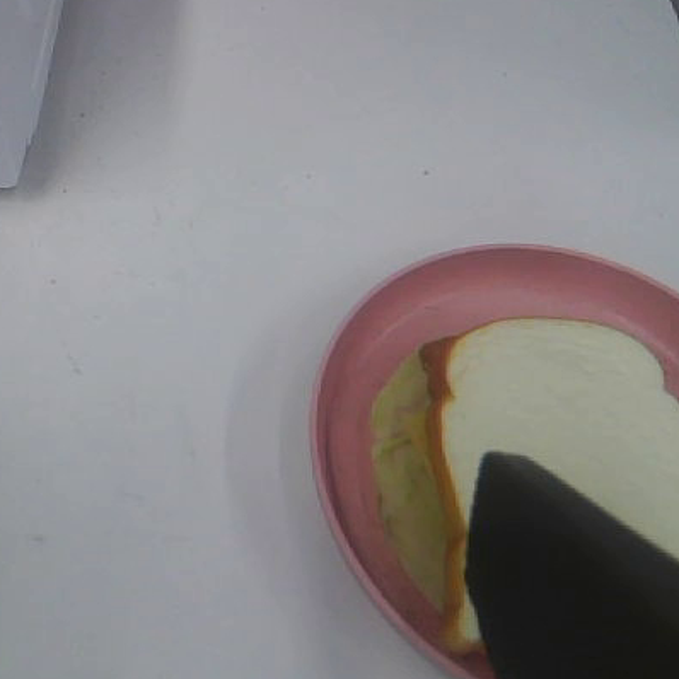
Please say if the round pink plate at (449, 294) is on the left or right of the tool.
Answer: Right
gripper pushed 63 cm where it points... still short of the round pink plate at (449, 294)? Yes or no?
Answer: No
